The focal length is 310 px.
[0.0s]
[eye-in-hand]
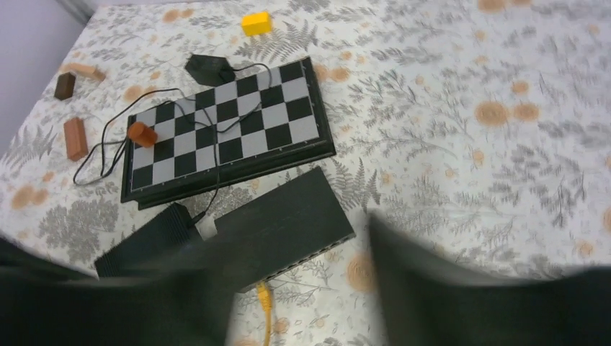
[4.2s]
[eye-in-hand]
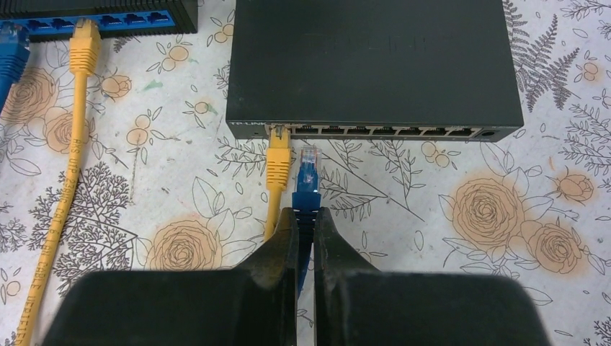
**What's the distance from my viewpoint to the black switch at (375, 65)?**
The distance between the lens and the black switch at (375, 65) is 17.2 cm.

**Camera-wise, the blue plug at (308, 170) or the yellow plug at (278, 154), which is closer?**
Comparing how far the blue plug at (308, 170) and the yellow plug at (278, 154) are from the camera, the nearer is the blue plug.

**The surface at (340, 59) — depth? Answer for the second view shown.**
The scene depth at the surface at (340, 59) is 17.3 cm.

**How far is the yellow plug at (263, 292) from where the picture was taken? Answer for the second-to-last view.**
The yellow plug at (263, 292) has a depth from the camera of 36.8 cm.

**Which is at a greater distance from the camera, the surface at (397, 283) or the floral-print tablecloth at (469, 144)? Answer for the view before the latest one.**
Ranking the surface at (397, 283) and the floral-print tablecloth at (469, 144) by depth, the farther comes out as the floral-print tablecloth at (469, 144).

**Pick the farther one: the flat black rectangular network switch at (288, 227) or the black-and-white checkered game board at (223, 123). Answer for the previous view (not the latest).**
Of the two, the flat black rectangular network switch at (288, 227) and the black-and-white checkered game board at (223, 123), the farther is the black-and-white checkered game board.

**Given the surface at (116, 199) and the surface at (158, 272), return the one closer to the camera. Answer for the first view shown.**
Measured from the camera, the closer of the surface at (116, 199) and the surface at (158, 272) is the surface at (158, 272).

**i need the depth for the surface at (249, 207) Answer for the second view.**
From where the picture was taken, the surface at (249, 207) is about 17.7 cm away.

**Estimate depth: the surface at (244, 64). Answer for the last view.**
The surface at (244, 64) appears at a camera distance of 17.2 cm.

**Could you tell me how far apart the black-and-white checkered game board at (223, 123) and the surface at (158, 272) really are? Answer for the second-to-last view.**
The actual distance between the black-and-white checkered game board at (223, 123) and the surface at (158, 272) is close to 40.6 cm.

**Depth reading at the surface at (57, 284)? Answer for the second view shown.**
From where the picture was taken, the surface at (57, 284) is about 16.6 cm away.

